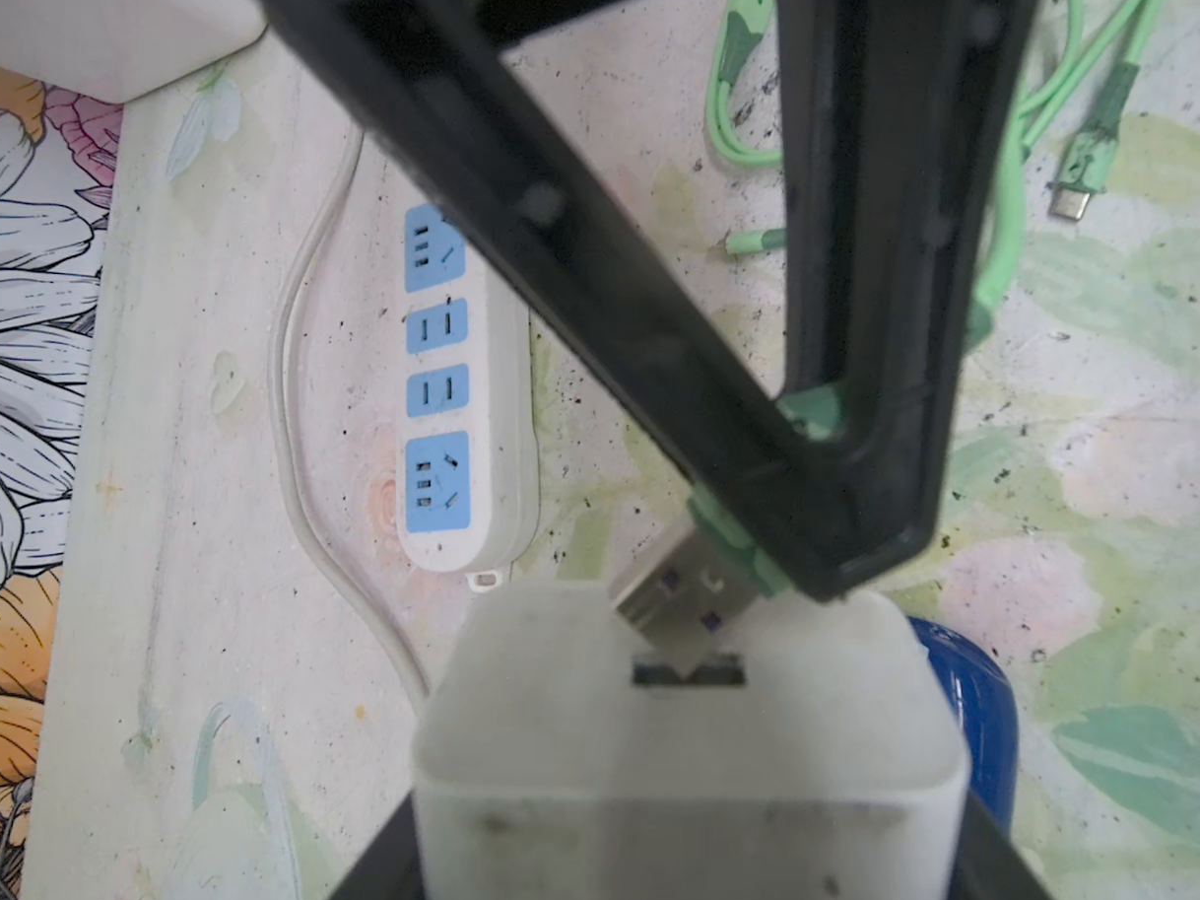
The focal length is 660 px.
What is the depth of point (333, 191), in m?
0.353
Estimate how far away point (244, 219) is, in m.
0.401
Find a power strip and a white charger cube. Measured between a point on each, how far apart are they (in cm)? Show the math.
Power strip: pixel (471, 464), depth: about 25.3 cm
White charger cube: pixel (675, 838), depth: about 6.5 cm
Offset in the image plane: about 8.4 cm
Depth offset = 25.3 - 6.5 = 18.8 cm
Total distance = sqrt(offset in the image plane^2 + depth offset^2) = sqrt(8.4^2 + 18.8^2) = 20.6 cm
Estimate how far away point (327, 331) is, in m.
0.356
